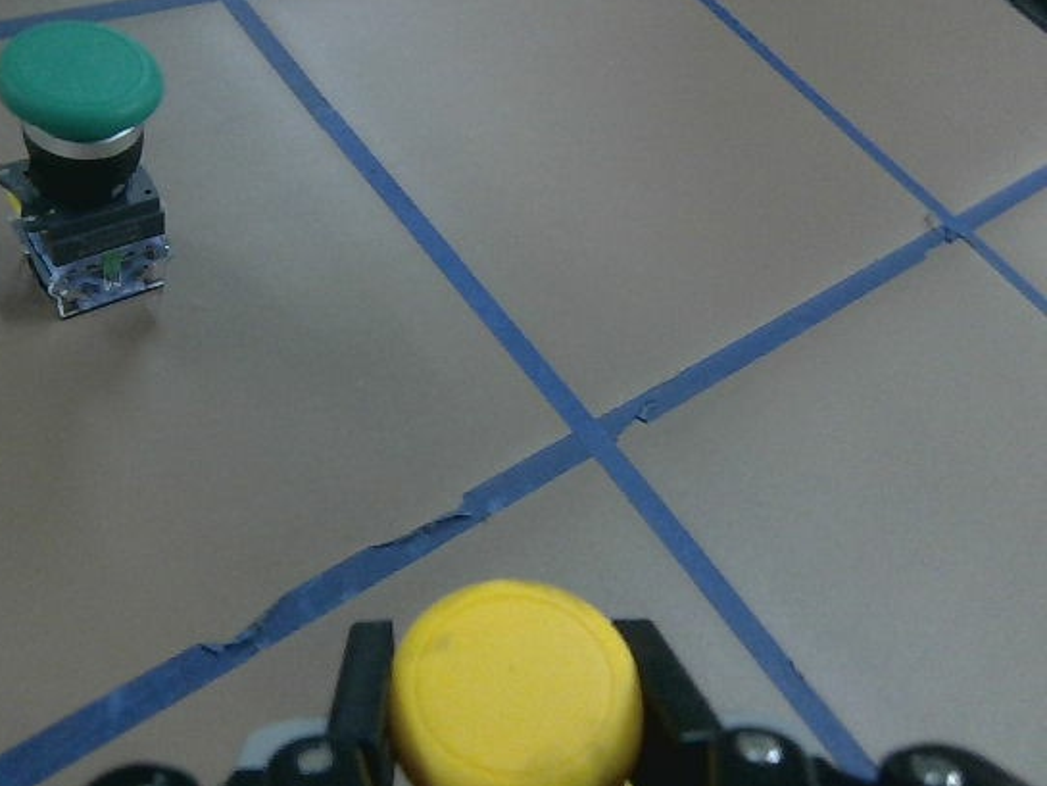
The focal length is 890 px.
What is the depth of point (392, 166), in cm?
33.6
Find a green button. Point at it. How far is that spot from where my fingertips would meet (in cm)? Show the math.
Where the fingertips would meet: at (501, 675), depth ~ 16.0 cm
Green button: at (75, 79), depth ~ 21.2 cm
Forward = object depth - fingertip depth = 21.2 - 16.0 = 5.2 cm
Right of the fingertips ~ -9.7 cm
Down from the fingertips ~ -12.3 cm
Distance = sqrt(forward**2 + right**2 + down**2) = sqrt(5.2**2 + (-9.7)**2 + (-12.3)**2) = 16.5 cm
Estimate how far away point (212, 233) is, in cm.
29.7
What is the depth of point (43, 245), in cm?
24.6
